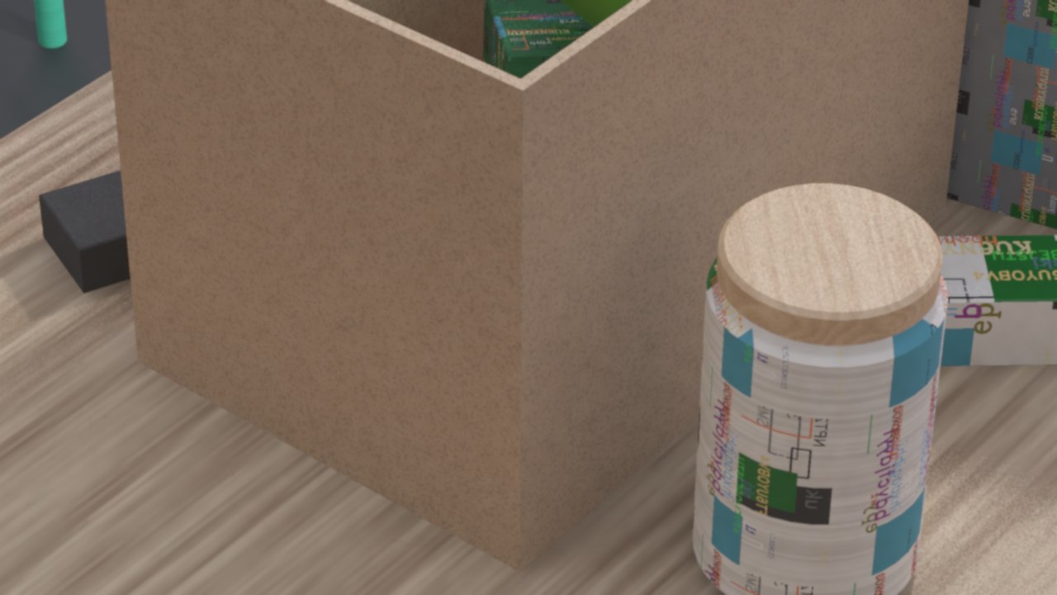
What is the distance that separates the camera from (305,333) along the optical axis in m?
1.192

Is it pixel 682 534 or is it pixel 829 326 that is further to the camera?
pixel 682 534

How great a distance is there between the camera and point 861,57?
1.240m

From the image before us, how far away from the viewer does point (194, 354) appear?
1247 mm

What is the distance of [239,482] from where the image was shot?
1.218 m

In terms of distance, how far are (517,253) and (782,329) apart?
0.096 m

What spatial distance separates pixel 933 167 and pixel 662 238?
0.215m

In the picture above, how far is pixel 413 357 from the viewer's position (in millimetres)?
1155

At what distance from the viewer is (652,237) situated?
1.159m

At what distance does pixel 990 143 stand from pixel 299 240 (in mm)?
338

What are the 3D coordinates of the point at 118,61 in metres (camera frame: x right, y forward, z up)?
(-0.156, 1.182, 0.090)

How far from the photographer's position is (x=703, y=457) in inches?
44.99

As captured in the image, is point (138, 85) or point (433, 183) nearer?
point (433, 183)

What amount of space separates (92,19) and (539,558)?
79.39 inches

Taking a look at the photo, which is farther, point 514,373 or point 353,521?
point 353,521

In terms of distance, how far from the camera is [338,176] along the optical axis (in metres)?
1.130

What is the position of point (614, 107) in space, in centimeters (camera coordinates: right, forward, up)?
(3.0, 109.7, 6.7)
